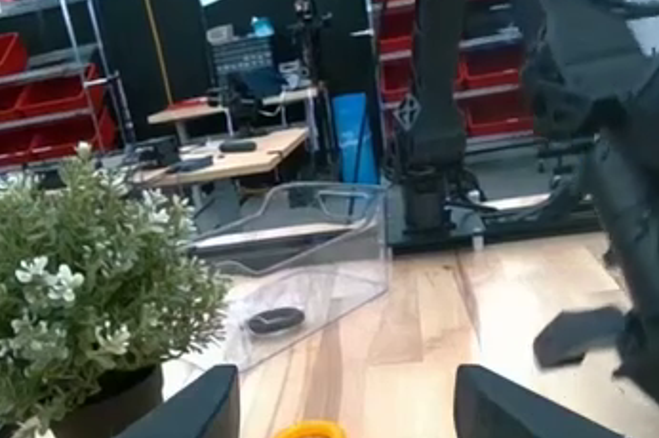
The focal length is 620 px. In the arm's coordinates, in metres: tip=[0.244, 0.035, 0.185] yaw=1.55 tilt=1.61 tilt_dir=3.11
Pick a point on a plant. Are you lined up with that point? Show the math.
Plant: at (67, 294)
Where the gripper would land if it went straight down: below the picture
Error right in the picture ≈ -0.133 m
Error up in the picture ≈ 0.202 m
Picture right, in the arm's axes = (cos(yaw), sin(yaw)) = (cos(1.55), sin(1.55)) = (0.021, 1.000)
Picture up, in the arm's axes = (-sin(yaw), cos(yaw)) = (-1.000, 0.021)
Move = error right · picture right + error up · picture up = -0.133 · (0.021, 1.000) + 0.202 · (-1.000, 0.021) = (-0.205, -0.129) m
New position = tip + move = (0.244, 0.035) + (-0.205, -0.129) = (0.039, -0.094) m
Length of the move = √((-0.205)² + (-0.129)²) = 0.242 m
Lined up (within 0.02 m)? 0.242 ≥ 0.02, so no
